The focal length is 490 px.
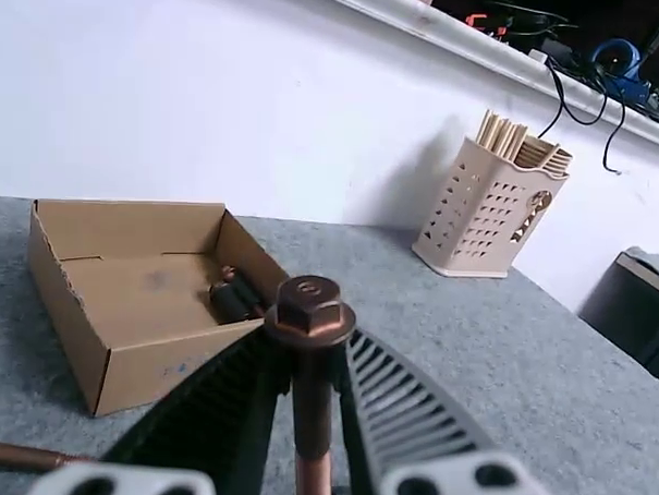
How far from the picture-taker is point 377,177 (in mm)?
633

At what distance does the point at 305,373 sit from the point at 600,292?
4.017 feet

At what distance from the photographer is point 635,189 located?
3.206 feet

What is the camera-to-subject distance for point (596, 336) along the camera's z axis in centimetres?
62.6

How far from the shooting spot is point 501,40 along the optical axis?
614 millimetres

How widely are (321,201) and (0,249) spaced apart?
0.342 m

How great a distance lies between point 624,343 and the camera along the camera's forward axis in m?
1.255

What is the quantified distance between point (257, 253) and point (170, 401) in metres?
0.313

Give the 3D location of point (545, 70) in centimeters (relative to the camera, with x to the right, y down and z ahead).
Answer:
(27.6, -22.7, 63.3)

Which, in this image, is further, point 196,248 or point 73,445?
point 196,248

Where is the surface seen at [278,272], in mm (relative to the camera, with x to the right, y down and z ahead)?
(-41, 19, 388)

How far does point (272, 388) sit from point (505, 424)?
349 millimetres

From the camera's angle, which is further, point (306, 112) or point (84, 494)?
point (306, 112)

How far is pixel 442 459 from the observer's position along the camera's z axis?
0.079 m

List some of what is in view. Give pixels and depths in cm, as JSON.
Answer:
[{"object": "bolt", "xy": [310, 305], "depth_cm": 11.1}]

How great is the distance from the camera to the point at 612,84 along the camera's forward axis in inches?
30.18

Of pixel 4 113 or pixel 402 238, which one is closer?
pixel 4 113

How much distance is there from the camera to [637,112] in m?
0.815
